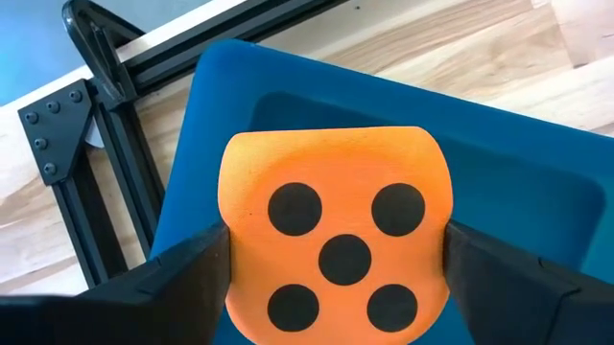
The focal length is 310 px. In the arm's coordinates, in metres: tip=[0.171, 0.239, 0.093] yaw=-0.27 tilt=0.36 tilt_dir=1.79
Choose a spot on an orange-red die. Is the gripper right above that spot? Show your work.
Orange-red die: at (336, 250)
Going straight down, the gripper lands at: (338, 229)
Offset right in the picture ≈ 0.001 m
Offset up in the picture ≈ -0.003 m
Picture right, in the arm's axes = (cos(yaw), sin(yaw)) = (cos(-0.27), sin(-0.27)) = (0.964, -0.267)
Picture up, in the arm's axes = (-sin(yaw), cos(yaw)) = (0.267, 0.964)
Move = offset right × picture right + offset up × picture up = 0.001 × (0.964, -0.267) + (-0.003) × (0.267, 0.964) = (0.000, -0.003) m
Goal = tip + move = (0.171, 0.239) + (0.000, -0.003) = (0.171, 0.236) m
Distance to move = √(0.000² + (-0.003)²) = 0.003 m
Lined up (within 0.02 m)? 0.003 < 0.02, so yes
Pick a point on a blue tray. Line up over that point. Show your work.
Blue tray: at (499, 163)
Going straight down, the gripper lands at: (338, 229)
Offset right in the picture ≈ 0.094 m
Offset up in the picture ≈ 0.024 m
Picture right, in the arm's axes = (cos(yaw), sin(yaw)) = (cos(-0.27), sin(-0.27)) = (0.964, -0.267)
Picture up, in the arm's axes = (-sin(yaw), cos(yaw)) = (0.267, 0.964)
Move = offset right × picture right + offset up × picture up = 0.094 × (0.964, -0.267) + 0.024 × (0.267, 0.964) = (0.097, -0.002) m
Goal = tip + move = (0.171, 0.239) + (0.097, -0.002) = (0.268, 0.237) m
Distance to move = √(0.097² + (-0.002)²) = 0.097 m
Lined up to begin with (within 0.02 m)? 0.097 ≥ 0.02, so no
